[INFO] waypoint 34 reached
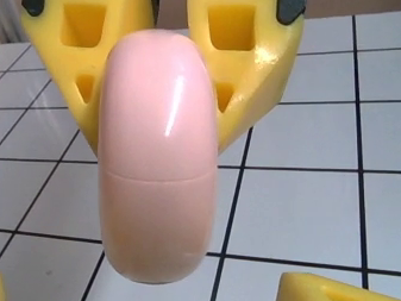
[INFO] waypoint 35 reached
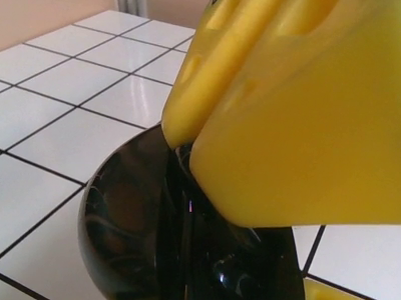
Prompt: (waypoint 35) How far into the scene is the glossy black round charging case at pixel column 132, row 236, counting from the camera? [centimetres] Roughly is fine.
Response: The depth of the glossy black round charging case at pixel column 132, row 236 is 6 centimeters.

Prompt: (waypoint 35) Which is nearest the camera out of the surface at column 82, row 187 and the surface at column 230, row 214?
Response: Comparing the surface at column 82, row 187 and the surface at column 230, row 214, the smaller distance from the camera belongs to the surface at column 230, row 214.

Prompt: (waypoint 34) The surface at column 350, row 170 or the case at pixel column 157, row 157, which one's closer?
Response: Of the case at pixel column 157, row 157 and the surface at column 350, row 170, the shallower in depth is the case at pixel column 157, row 157.

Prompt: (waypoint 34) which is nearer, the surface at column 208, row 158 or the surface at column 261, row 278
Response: Out of the surface at column 208, row 158 and the surface at column 261, row 278, closest to the camera is the surface at column 208, row 158.

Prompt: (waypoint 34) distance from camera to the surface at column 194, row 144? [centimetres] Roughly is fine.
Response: The camera depth at the surface at column 194, row 144 is 8 centimeters.

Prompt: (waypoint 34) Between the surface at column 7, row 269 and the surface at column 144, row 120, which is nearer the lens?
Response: Looking at the surface at column 144, row 120 and the surface at column 7, row 269, what sits nearer the lens is the surface at column 144, row 120.

